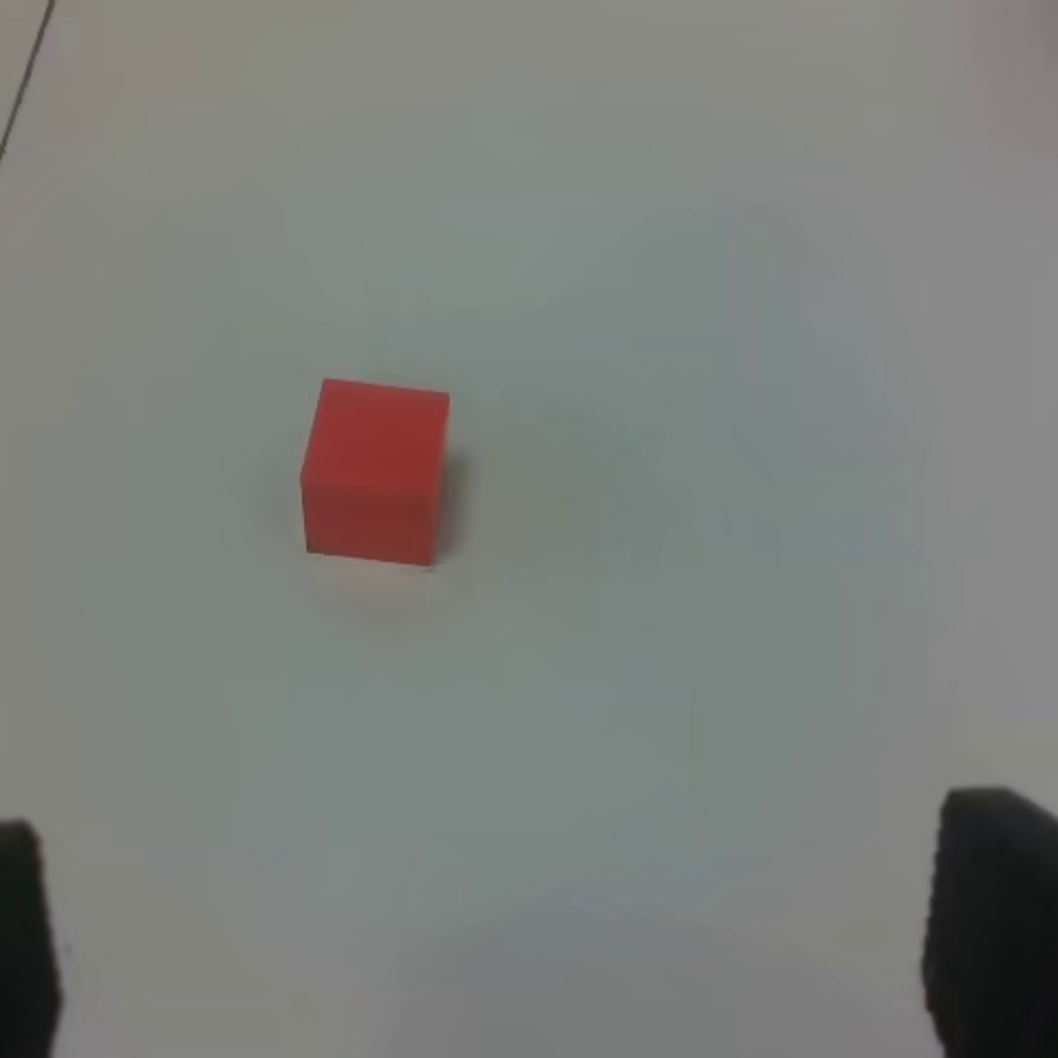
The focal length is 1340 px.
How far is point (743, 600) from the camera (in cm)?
41.5
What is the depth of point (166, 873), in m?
0.355
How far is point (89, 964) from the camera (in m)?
0.341
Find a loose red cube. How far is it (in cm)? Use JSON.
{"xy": [375, 472], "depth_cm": 38.4}
